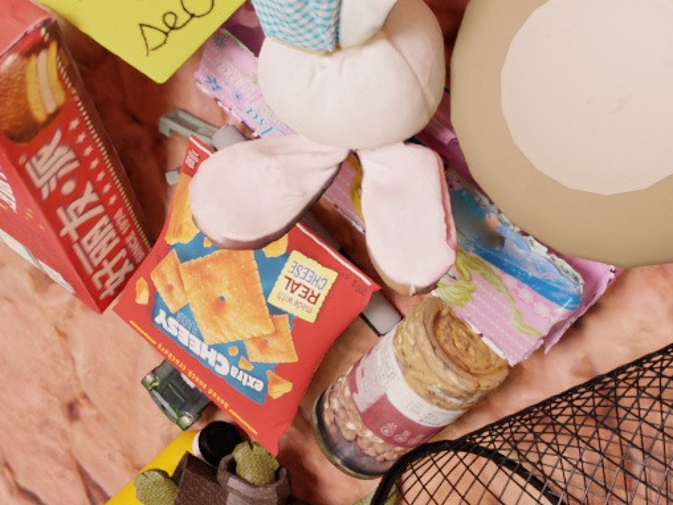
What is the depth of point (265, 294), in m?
0.65
